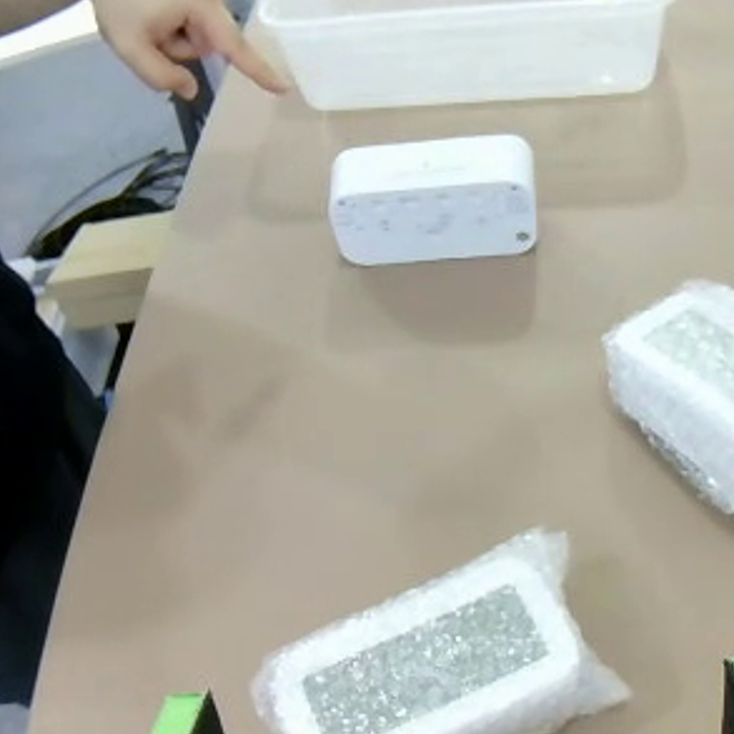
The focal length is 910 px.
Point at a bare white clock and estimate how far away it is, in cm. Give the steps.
Location: (434, 201)
Endpoints: (328, 209), (535, 192)
Apparent span = √((535 − 328)² + (209 − 192)²) = 208 px
Physical span ≈ 13.5 cm
Distance from the camera = focal length × physical span / apparent span = 910 × 13.5 / 208 = 59.1 cm
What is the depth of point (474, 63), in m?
0.671
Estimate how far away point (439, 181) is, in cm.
56.0
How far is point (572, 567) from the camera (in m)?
0.484
